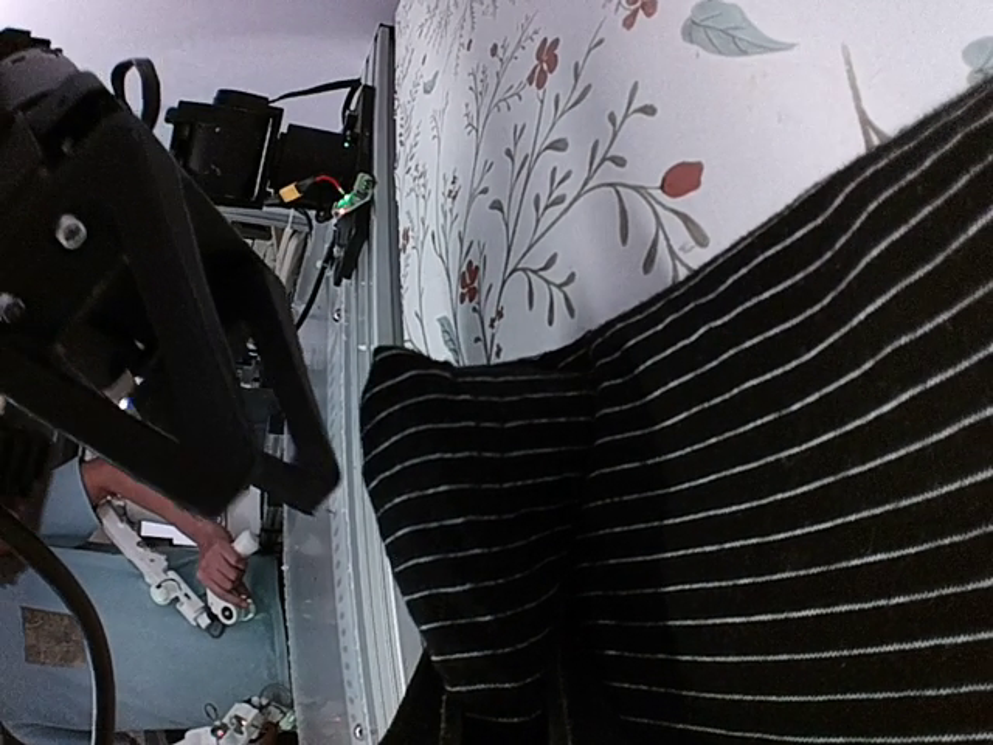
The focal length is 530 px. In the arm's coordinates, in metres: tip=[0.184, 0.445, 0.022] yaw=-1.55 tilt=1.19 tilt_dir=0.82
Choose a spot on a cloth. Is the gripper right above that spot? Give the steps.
Cloth: at (773, 578)
Going straight down, the gripper lands at: (569, 628)
Gap right in the picture ≈ 0.049 m
Gap up in the picture ≈ 0.013 m
Picture right, in the arm's axes = (cos(yaw), sin(yaw)) = (cos(-1.55), sin(-1.55)) = (0.021, -1.000)
Picture up, in the arm's axes = (-sin(yaw), cos(yaw)) = (1.000, 0.021)
Move = gap right × picture right + gap up × picture up = 0.049 × (0.021, -1.000) + 0.013 × (1.000, 0.021) = (0.014, -0.049) m
Target = tip + move = (0.184, 0.445) + (0.014, -0.049) = (0.198, 0.396) m
Length of the move = √(0.014² + (-0.049)²) = 0.051 m
Lined up (within 0.02 m)? 0.051 ≥ 0.02, so no
